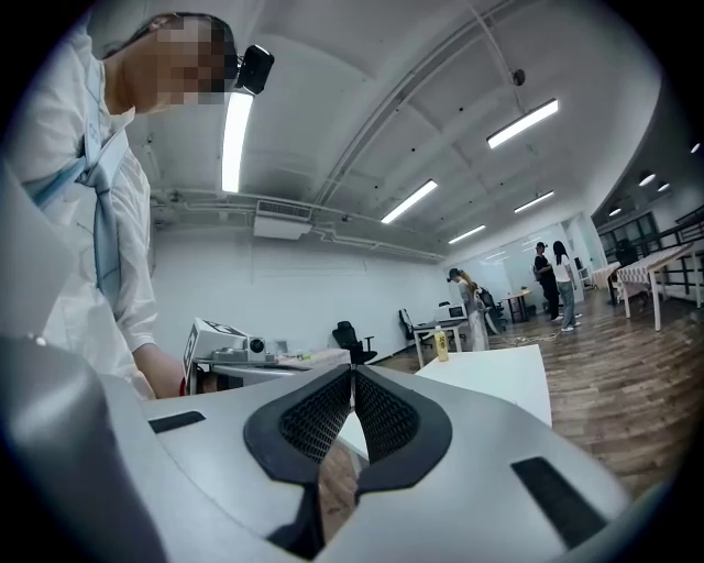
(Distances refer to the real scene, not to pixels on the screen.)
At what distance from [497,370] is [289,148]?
9.536 feet

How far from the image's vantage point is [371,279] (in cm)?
398.2

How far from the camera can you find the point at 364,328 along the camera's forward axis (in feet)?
11.526

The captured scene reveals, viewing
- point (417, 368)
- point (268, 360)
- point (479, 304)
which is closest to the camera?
point (268, 360)

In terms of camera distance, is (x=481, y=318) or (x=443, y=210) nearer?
(x=481, y=318)

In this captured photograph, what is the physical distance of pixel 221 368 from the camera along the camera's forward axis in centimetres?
11.8

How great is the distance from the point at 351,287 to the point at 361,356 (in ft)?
4.841

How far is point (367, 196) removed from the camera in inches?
130.11

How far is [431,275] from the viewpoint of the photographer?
5675 millimetres

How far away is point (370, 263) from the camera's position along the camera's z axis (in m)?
4.125

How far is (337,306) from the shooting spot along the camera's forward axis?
3.279 meters

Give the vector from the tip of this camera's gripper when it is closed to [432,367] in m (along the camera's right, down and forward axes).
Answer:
(0.434, 0.399, 0.679)

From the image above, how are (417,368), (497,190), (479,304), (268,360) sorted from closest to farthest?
(268,360), (479,304), (417,368), (497,190)

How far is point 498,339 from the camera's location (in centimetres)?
279.9

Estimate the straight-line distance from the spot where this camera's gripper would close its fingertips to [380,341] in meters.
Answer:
3.828

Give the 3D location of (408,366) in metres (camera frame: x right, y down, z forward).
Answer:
(1.082, 1.624, 2.961)

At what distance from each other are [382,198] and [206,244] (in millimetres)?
3567

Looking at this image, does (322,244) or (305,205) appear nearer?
(305,205)

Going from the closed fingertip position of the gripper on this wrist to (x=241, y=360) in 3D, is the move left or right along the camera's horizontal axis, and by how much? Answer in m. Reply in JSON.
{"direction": "left", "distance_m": 0.121}

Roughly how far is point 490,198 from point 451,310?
3.903 m

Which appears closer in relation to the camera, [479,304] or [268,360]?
[268,360]

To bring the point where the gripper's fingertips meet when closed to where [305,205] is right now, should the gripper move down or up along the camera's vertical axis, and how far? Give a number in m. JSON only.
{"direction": "up", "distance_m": 1.267}

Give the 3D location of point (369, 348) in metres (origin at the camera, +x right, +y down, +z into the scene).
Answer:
(0.301, 1.227, 3.036)

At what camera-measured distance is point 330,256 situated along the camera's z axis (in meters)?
3.515

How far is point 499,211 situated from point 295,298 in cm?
645.8

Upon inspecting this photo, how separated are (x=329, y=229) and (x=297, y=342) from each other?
2.055 meters

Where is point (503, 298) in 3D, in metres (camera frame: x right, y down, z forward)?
(4.585, 0.452, 4.046)
